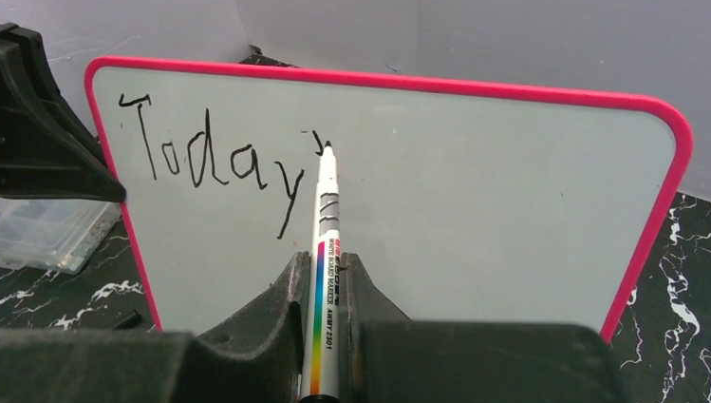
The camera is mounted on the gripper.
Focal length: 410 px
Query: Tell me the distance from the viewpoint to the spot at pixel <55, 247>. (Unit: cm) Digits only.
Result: 46.4
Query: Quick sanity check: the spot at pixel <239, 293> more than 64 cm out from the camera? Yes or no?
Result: no
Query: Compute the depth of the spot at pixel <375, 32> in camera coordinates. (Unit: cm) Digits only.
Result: 66.9
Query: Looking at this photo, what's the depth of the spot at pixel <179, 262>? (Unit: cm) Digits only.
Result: 32.7
